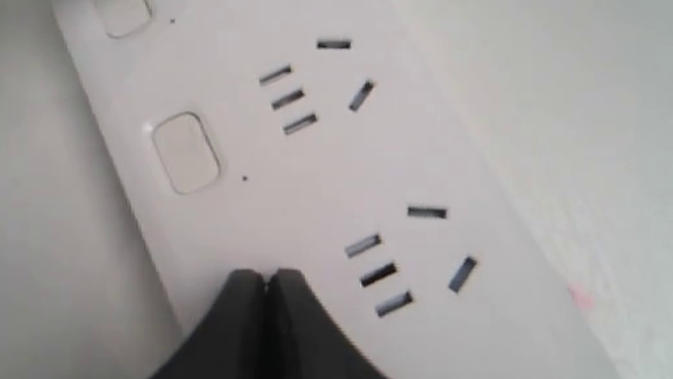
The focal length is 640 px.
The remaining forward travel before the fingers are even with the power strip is 0.03 meters.
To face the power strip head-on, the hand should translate 0.00 meters right and 0.03 meters up.
